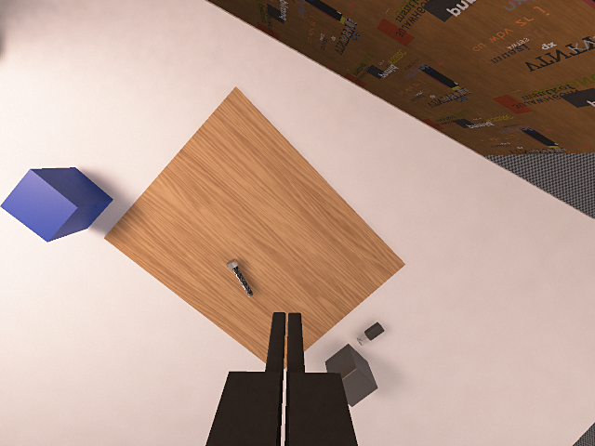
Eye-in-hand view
**Question:** Compared with the point at (385, 388), is the block at pixel (352, 373) farther from the camera? Write 1 for yes and 0 for no.
**Answer:** 0

**Question:** Which of the cube at pixel (56, 202) or the plug at pixel (370, 334) is the shorter distance from the camera?
**Answer:** the cube

**Question:** Depth estimate for the bolt at pixel (239, 275), please. (in centimeters)
**Answer:** 32.1 cm

